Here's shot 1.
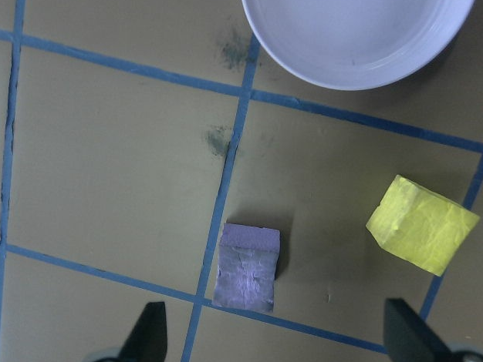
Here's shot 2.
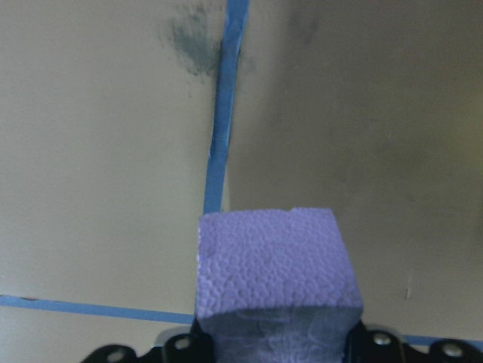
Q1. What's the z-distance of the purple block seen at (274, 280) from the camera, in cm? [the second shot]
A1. The camera sees the purple block seen at (274, 280) at a depth of 11.7 cm.

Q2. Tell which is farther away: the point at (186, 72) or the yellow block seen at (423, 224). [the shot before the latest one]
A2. In terms of distance to the camera, between the point at (186, 72) and the yellow block seen at (423, 224) the larger belongs to the point at (186, 72).

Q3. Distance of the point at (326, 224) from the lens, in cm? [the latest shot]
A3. The point at (326, 224) has a depth from the camera of 13.5 cm.

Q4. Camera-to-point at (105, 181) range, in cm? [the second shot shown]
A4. The point at (105, 181) sits 19.9 cm from the camera.

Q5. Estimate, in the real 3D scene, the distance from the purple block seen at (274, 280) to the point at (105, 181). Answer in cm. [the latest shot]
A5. Taking depth into account, the purple block seen at (274, 280) and the point at (105, 181) are 12.6 cm apart.

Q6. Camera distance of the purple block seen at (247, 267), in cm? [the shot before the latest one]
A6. The range from the camera to the purple block seen at (247, 267) is 33.0 cm.

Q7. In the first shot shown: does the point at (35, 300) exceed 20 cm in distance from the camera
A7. Yes

